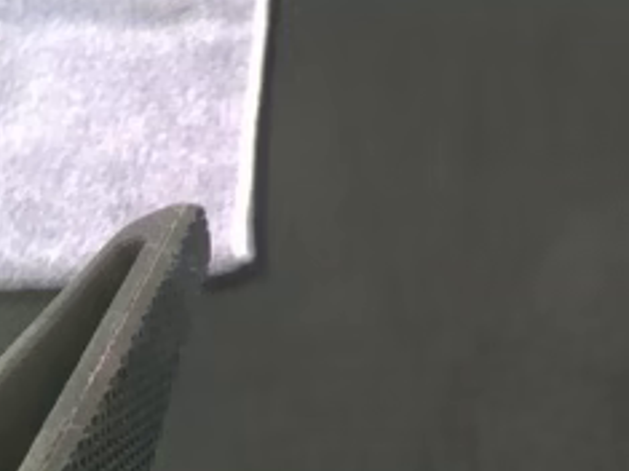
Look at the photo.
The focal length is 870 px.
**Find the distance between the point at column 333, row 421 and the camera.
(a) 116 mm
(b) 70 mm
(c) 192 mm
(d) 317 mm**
(d) 317 mm

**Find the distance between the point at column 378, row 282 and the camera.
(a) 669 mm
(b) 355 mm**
(b) 355 mm

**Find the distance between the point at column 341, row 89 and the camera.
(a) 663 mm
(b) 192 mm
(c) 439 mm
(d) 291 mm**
(c) 439 mm

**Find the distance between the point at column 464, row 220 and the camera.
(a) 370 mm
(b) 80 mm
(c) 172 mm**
(a) 370 mm

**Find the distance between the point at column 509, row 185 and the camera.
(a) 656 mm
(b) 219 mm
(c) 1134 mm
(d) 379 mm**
(d) 379 mm

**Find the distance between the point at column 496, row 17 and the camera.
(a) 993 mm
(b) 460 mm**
(b) 460 mm

